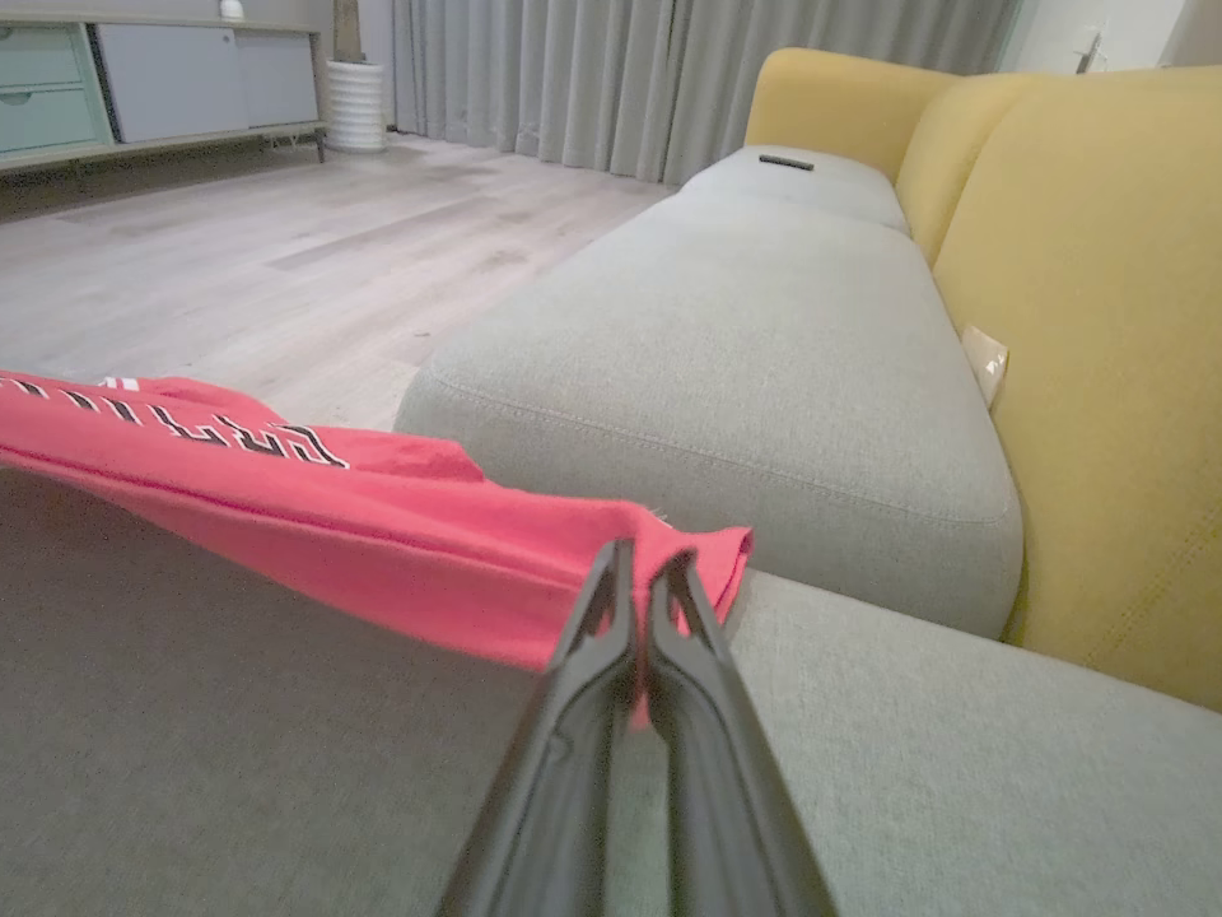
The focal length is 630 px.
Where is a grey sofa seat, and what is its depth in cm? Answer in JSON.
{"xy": [717, 377], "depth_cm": 55.3}
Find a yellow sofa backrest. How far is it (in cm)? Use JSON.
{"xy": [1192, 250], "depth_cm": 42.2}
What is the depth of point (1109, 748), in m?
0.272
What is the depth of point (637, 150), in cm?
331.9
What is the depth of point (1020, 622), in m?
0.508
